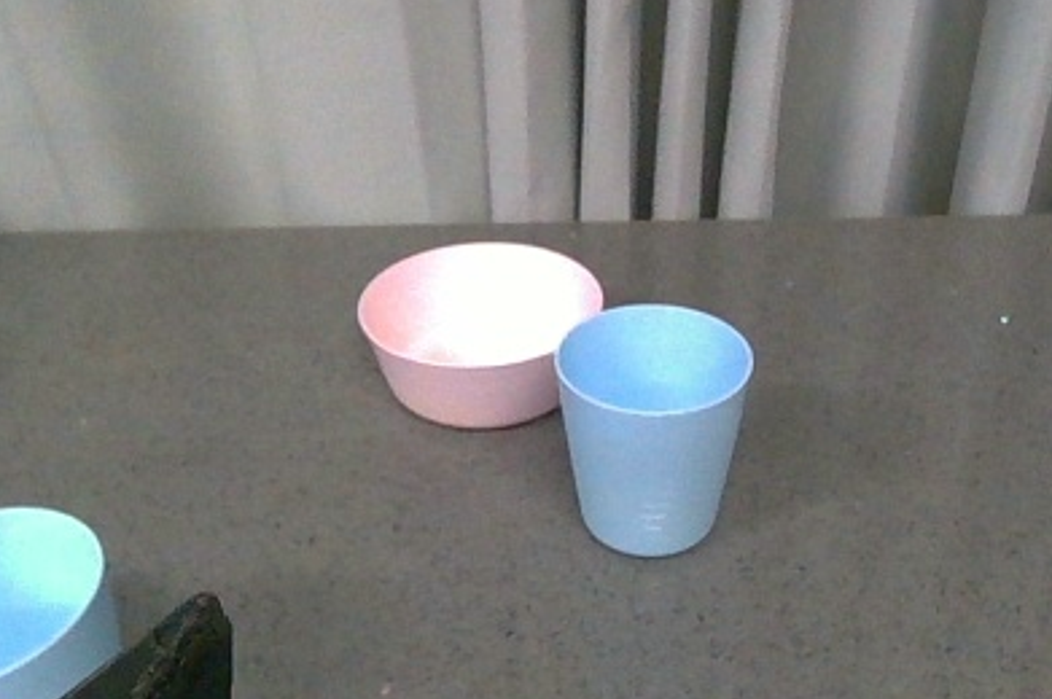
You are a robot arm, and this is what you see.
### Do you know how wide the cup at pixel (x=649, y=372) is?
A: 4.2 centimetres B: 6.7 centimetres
B

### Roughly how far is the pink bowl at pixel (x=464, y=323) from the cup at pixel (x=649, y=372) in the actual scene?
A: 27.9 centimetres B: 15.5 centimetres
B

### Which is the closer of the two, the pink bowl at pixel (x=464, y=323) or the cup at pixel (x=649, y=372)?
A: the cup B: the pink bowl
A

